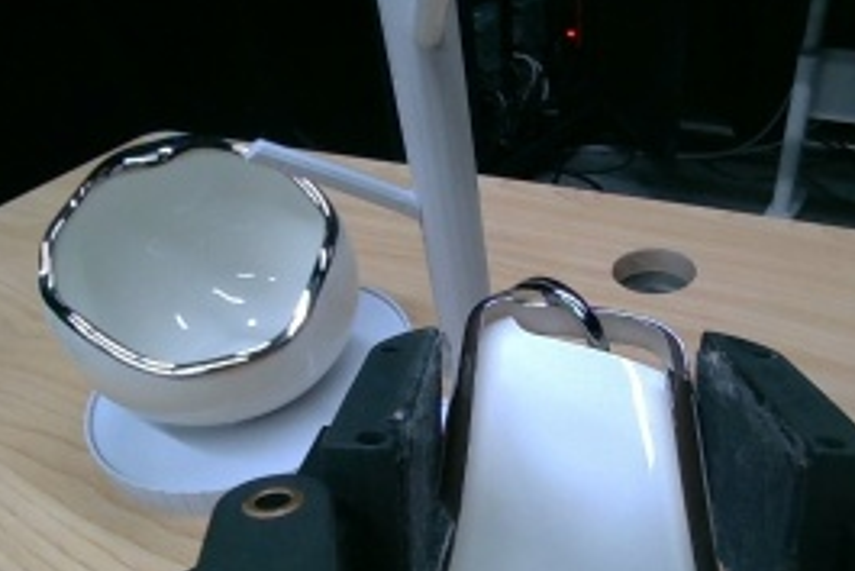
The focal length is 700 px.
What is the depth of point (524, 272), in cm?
43.6
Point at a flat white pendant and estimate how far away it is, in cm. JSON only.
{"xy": [572, 527], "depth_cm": 8.3}
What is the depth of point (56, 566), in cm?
29.7
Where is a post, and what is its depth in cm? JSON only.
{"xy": [437, 156], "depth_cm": 19.6}
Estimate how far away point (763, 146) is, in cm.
191.4
